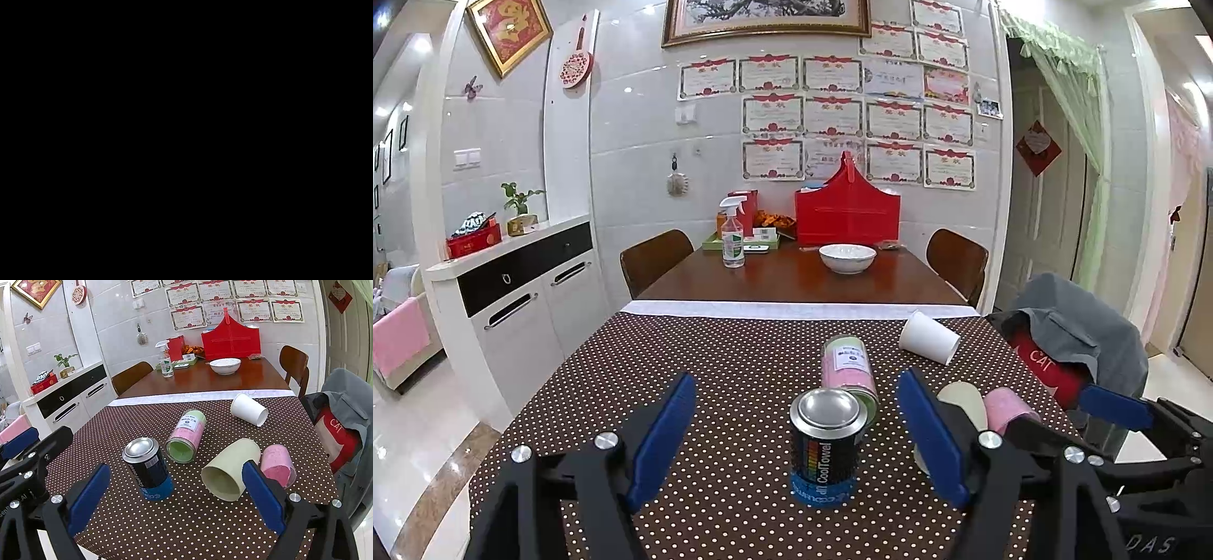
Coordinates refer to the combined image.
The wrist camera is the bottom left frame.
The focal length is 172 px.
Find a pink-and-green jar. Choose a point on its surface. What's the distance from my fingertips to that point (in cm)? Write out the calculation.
Where the fingertips would meet: at (177, 461), depth ≈ 12.9 cm
Pink-and-green jar: at (186, 435), depth ≈ 35.4 cm
Forward = object depth − fingertip depth = 35.4 − 12.9 = 22.5 cm
Right of the fingertips ≈ 2.1 cm
Down from the fingertips ≈ 0.7 cm
Total distance = √(forward² + right² + down²) = √(22.5² + 2.1² + 0.7²) = 22.6 cm
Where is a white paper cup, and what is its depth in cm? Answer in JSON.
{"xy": [249, 409], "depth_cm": 41.3}
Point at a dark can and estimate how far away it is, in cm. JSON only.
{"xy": [148, 467], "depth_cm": 25.6}
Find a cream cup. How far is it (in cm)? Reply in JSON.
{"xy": [232, 469], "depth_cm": 23.6}
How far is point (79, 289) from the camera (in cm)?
121.3
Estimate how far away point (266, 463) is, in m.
0.249
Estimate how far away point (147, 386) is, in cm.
92.5
